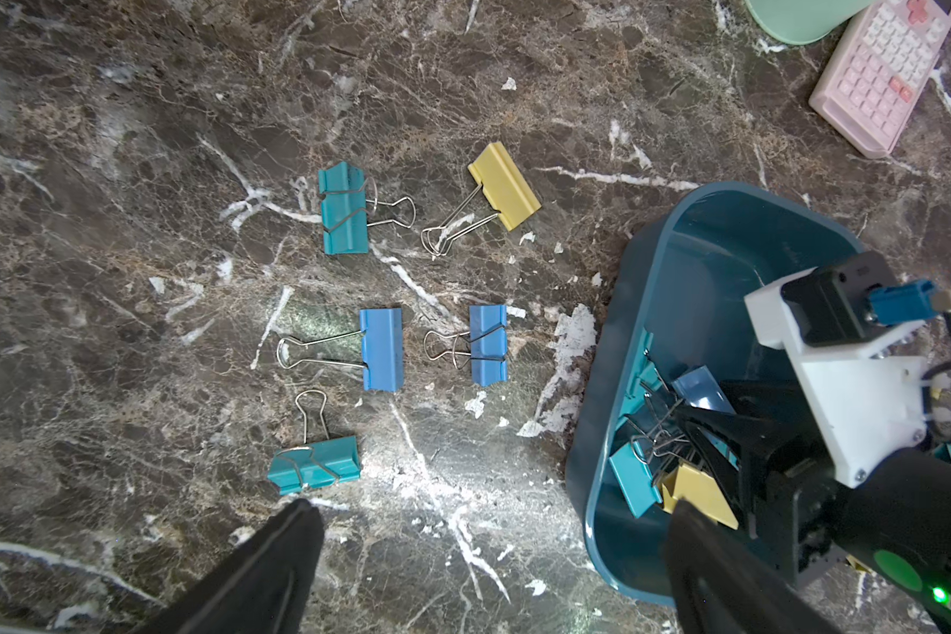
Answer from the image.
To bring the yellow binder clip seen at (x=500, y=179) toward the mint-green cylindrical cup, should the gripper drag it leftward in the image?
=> no
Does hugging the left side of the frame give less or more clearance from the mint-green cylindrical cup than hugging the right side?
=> more
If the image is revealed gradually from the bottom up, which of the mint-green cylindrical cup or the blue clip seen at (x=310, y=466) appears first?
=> the blue clip
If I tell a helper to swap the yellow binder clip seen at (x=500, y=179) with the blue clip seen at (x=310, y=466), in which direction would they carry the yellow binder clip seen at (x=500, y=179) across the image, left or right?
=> left
